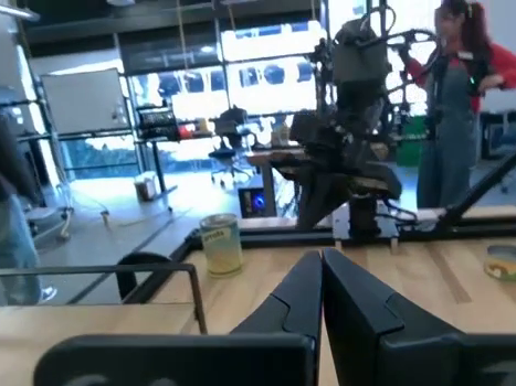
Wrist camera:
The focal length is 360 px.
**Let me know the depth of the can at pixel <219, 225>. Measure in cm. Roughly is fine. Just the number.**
61

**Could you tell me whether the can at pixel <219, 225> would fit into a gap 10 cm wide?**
yes

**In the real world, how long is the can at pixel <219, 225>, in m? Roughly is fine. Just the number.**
0.11

